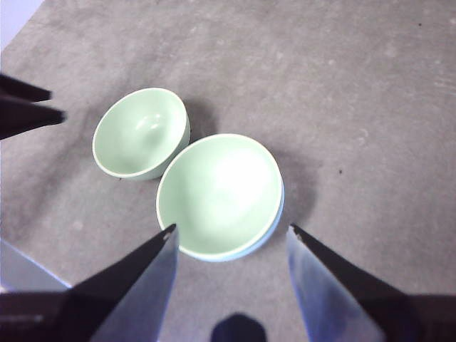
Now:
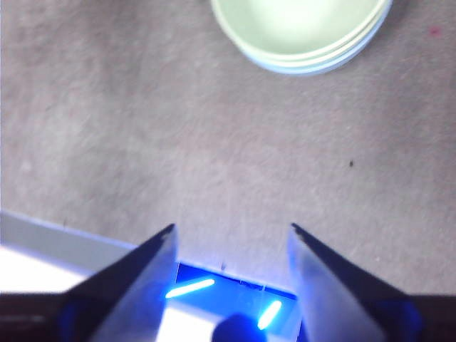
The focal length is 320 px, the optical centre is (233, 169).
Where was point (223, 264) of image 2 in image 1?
out of view
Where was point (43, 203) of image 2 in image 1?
[81, 267]
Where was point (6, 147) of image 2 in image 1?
[64, 201]
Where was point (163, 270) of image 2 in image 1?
on the gripper
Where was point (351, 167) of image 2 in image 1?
hidden
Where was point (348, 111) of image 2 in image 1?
[418, 271]
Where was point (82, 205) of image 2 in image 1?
hidden
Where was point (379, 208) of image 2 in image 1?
out of view
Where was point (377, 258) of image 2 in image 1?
out of view
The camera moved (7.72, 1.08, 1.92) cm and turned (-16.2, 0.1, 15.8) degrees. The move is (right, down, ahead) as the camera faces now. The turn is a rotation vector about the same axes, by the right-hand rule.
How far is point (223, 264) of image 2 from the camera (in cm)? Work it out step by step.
Same point in image 1: out of view, so can't triangulate
Depth by eye ≈ 32.9 cm
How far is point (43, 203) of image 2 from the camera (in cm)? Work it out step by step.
Same point in image 1: (81, 267)
Lens distortion: small
Corrected for the turn = (81, 267) rotated by (16.2, -0.1, -15.8) degrees = (108, 210)
Parallax in x = 108 - 43 = 65 px
Pixels from centre = 108 - 233 = -125 px
Depth = (focal length × move right - pixels from centre × move ahead) / parallax = (320 × 7.72 - (-125) × 1.92) / 65 = (2470.4 - (-240)) / 65 = 2710.4 / 65 = 41.7 cm
